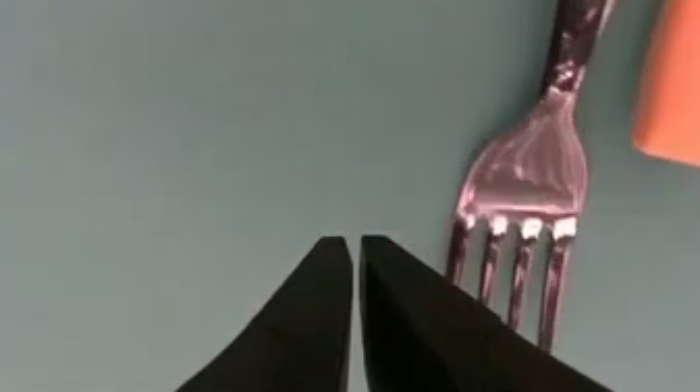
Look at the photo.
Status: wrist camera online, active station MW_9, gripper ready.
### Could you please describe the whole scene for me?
A shiny, pinkish metallic fork lies on a plain grey-green surface with its tines pointing toward the bottom of the photo. Part of a smooth orange object shows at the upper right edge. Two dark gripper fingers reach in from the bottom, partly covering the view near the tines.

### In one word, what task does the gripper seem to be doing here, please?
Grasping

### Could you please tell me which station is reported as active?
The active station is MW_9.

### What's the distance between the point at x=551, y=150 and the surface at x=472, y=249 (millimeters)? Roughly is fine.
about 26 mm

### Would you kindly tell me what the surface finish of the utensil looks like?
It has a glossy, reflective finish with bright highlights.

